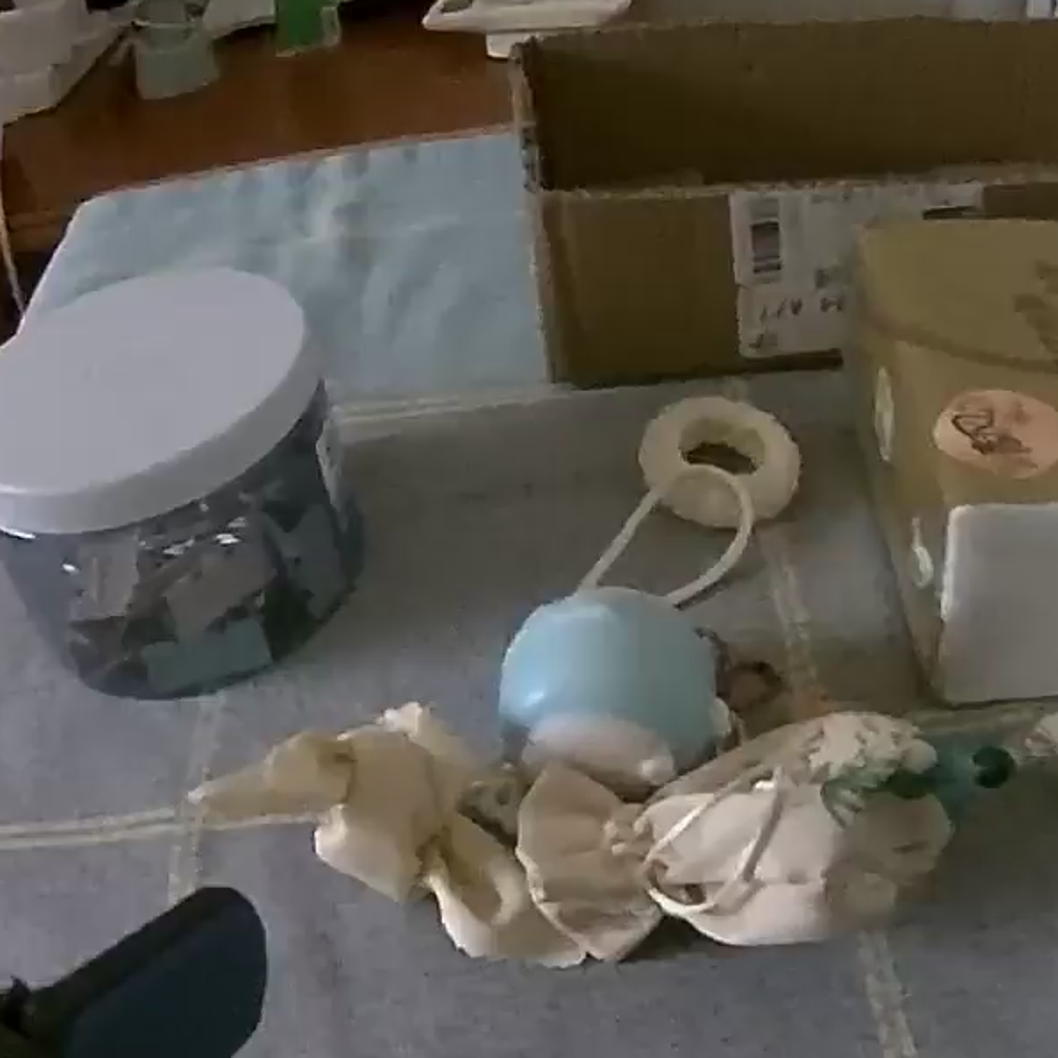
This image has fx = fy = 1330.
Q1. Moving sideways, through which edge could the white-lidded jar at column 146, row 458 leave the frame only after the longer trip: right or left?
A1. right

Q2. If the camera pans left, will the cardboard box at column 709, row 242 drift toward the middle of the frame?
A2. no

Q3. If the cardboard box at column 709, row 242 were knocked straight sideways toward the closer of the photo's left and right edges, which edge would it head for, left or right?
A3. right

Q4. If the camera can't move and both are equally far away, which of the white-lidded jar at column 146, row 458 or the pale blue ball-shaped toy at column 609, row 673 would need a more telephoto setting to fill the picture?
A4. the pale blue ball-shaped toy

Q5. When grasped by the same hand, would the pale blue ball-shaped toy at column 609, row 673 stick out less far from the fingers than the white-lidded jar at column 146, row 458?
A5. yes

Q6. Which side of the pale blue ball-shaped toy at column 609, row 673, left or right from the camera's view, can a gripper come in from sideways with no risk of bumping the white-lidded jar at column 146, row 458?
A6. right

